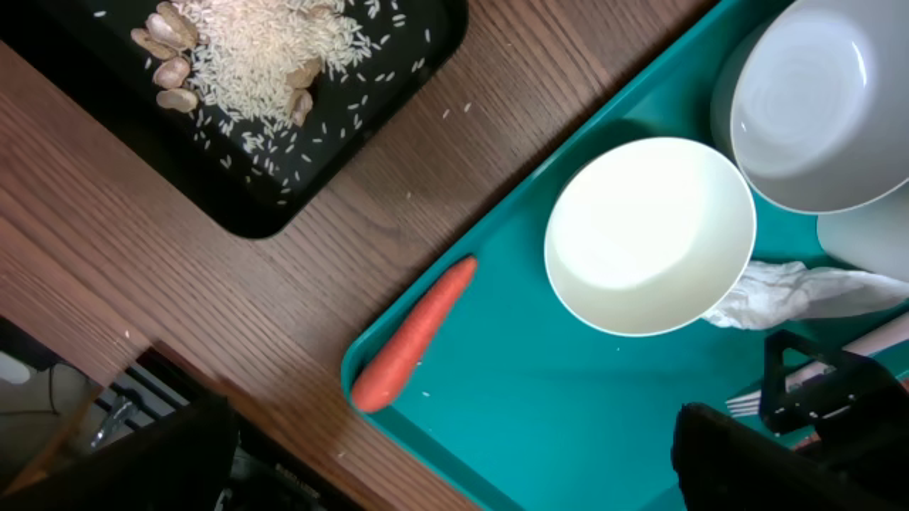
### After a vertical cut through the gripper's center, which piece, right or left, should I keep to get rid of the orange carrot?
Right

### Where, right or left, would the round white bowl near (818, 114) be in a left-right mirrored copy of the picture?
Left

